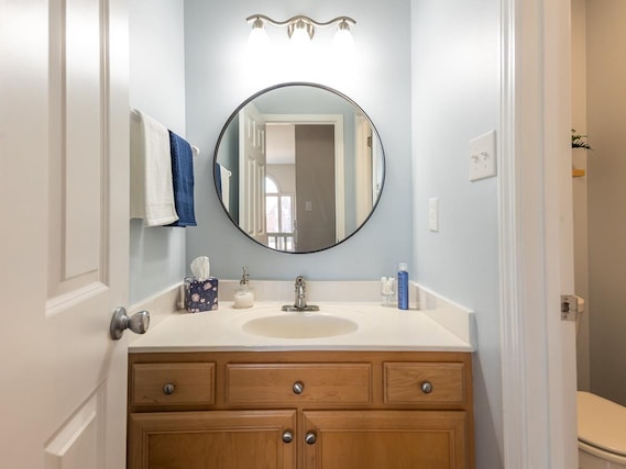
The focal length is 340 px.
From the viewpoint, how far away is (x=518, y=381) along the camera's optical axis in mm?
819

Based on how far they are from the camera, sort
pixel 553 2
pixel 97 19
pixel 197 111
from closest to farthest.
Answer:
pixel 97 19 < pixel 553 2 < pixel 197 111

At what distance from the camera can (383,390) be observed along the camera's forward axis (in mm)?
1010

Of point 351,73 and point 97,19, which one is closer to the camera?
point 97,19

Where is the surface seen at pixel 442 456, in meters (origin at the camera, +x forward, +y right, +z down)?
(1.00, 0.37, 0.64)

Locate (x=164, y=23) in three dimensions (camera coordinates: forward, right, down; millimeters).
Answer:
(1312, -580, -824)

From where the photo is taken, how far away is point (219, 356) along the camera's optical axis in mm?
1004

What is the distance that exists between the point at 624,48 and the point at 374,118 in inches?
53.2

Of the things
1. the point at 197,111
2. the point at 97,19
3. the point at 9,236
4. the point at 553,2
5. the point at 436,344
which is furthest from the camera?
the point at 197,111

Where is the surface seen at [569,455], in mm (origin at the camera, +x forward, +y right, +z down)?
(798, 584, 505)

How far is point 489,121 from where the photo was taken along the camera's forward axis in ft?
3.01

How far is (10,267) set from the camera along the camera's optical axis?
0.39 meters

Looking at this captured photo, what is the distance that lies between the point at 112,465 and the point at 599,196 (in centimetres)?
239

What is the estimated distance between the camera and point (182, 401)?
0.99 m

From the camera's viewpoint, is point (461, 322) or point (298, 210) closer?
point (461, 322)

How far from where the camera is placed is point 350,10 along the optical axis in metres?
1.59

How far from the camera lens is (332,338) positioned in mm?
1067

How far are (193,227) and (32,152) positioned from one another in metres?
1.14

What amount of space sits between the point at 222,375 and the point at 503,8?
4.00 ft

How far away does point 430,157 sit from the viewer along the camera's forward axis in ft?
4.36

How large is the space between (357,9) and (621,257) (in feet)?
5.91

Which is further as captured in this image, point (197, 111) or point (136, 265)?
point (197, 111)

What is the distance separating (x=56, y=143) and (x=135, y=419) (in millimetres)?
835
